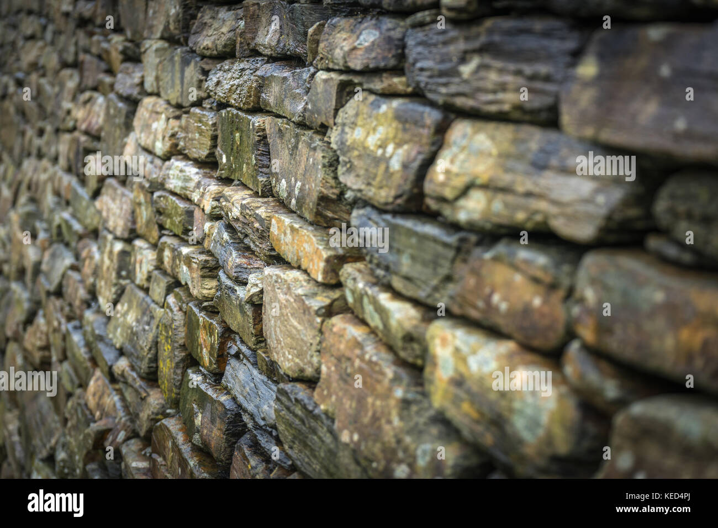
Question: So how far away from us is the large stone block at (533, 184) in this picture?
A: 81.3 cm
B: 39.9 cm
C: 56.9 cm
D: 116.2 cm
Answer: D

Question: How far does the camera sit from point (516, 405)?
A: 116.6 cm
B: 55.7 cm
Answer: A

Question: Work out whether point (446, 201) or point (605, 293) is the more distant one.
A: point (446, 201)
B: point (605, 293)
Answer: A

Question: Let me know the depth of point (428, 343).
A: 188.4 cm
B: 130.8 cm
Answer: B

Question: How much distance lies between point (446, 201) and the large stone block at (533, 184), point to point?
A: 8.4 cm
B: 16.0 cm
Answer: B

